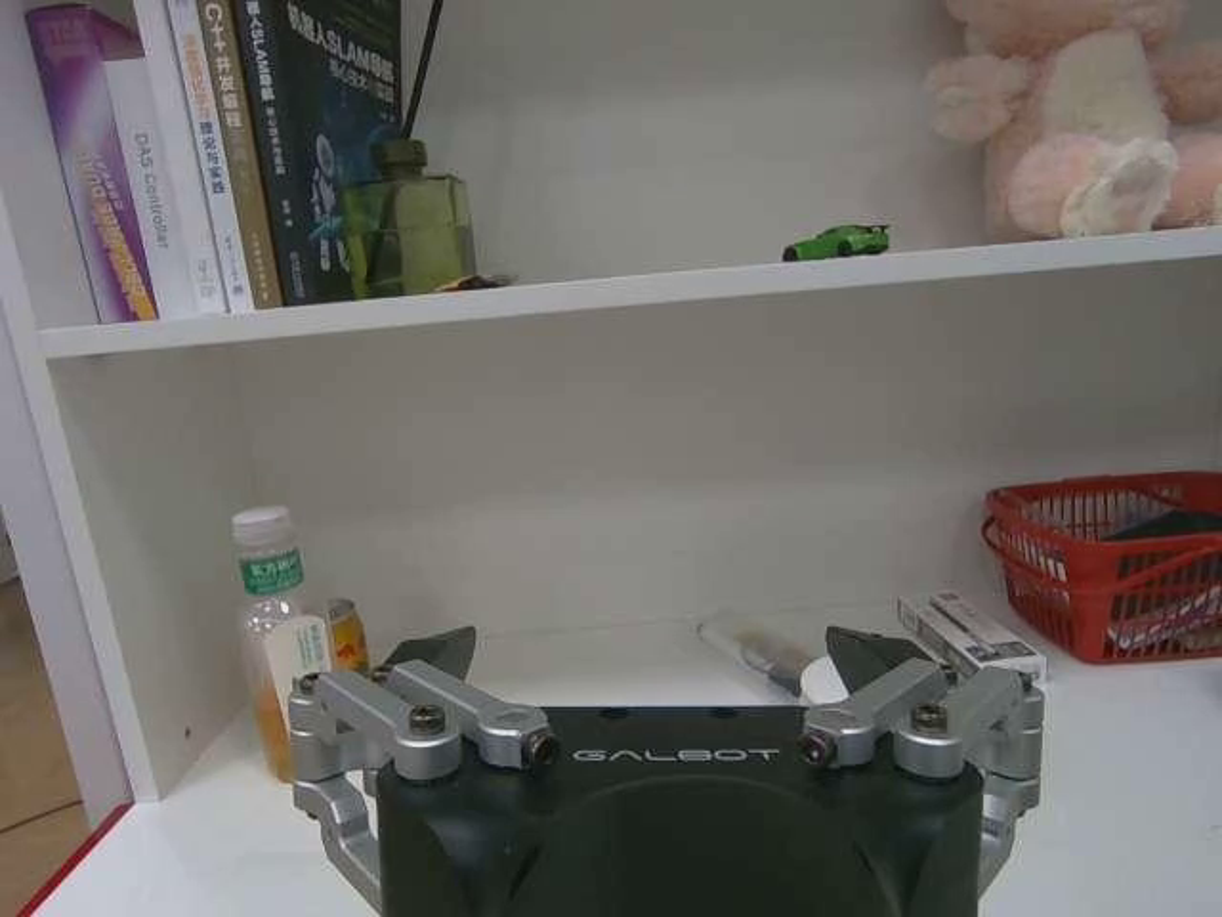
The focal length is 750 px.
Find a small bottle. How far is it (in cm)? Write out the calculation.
Pixel: (287, 644)
Edge pixels: (242, 646), (328, 639)
Span in the image = sqrt((328 - 242)^2 + (646 - 639)^2) = 86 px
True span: about 5.9 cm
Depth = focal length * true span / span in the image = 750 * 5.9 / 86 = 51.5 cm
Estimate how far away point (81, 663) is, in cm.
56.7
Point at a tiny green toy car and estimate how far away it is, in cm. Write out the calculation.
Pixel: (846, 239)
Edge pixels: (788, 246), (889, 237)
Span in the image = sqrt((889 - 788)^2 + (246 - 237)^2) = 101 px
True span: about 7.4 cm
Depth = focal length * true span / span in the image = 750 * 7.4 / 101 = 55.0 cm
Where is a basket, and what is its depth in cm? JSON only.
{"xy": [1110, 600], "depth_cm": 59.5}
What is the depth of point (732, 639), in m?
0.698
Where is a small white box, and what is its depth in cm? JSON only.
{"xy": [944, 619], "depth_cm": 68.0}
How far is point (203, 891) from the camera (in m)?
0.457
